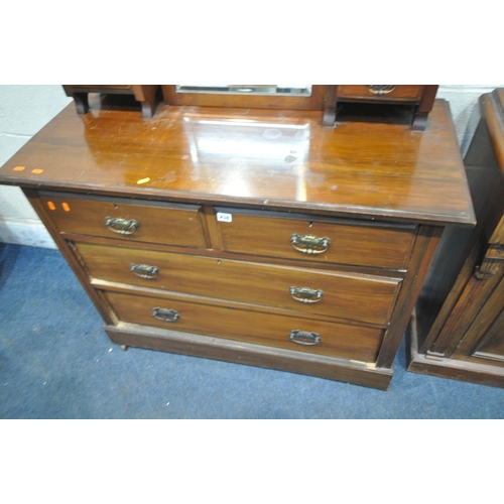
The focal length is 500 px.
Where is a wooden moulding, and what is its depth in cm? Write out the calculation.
Position in the image: (251, 355)
Edge pixels: (106, 331), (390, 379)
Size in the image = √((390 - 106)² + (379 - 331)²) = 288 px
Physical size ≈ 95.7 cm
Depth = focal length × physical size / size in the image = 500 × 95.7 / 288 = 166.1 cm
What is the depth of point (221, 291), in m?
1.433
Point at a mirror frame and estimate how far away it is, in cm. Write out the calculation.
Position in the image: (247, 100)
Edge pixels: (164, 98), (324, 100)
Size in the image = √((324 - 164)² + (100 - 98)²) = 160 px
Physical size ≈ 44.3 cm
Depth = focal length × physical size / size in the image = 500 × 44.3 / 160 = 138.4 cm
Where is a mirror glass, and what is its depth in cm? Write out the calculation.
Position in the image: (248, 89)
Edge pixels: (176, 88), (310, 90)
Size in the image = √((310 - 176)² + (90 - 88)²) = 134 px
Physical size ≈ 36.4 cm
Depth = focal length × physical size / size in the image = 500 × 36.4 / 134 = 135.8 cm
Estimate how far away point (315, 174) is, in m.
1.173
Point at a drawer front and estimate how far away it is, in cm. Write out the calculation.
Position in the image: (248, 282)
Edge pixels: (79, 252), (393, 303)
Size in the image = √((393 - 79)² + (303 - 252)²) = 318 px
Physical size ≈ 88.0 cm
Depth = focal length × physical size / size in the image = 500 × 88.0 / 318 = 138.4 cm
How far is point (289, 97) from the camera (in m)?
1.347
